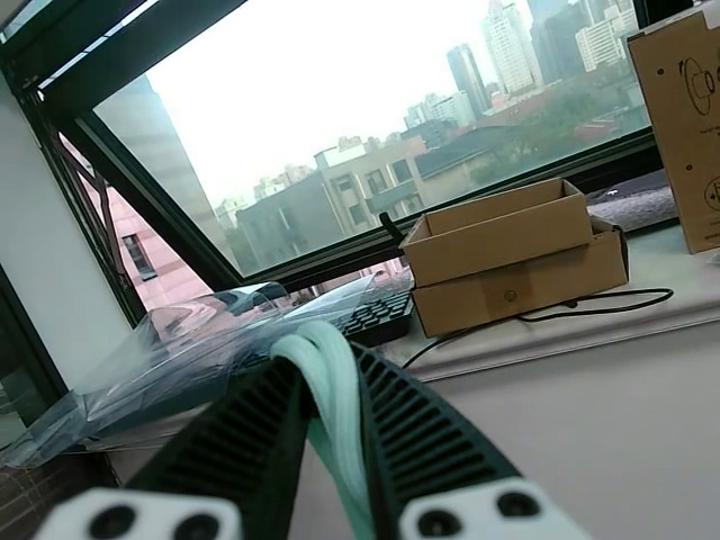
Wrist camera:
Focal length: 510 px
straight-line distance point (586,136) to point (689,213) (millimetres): 248
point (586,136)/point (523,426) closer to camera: point (523,426)
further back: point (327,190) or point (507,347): point (327,190)
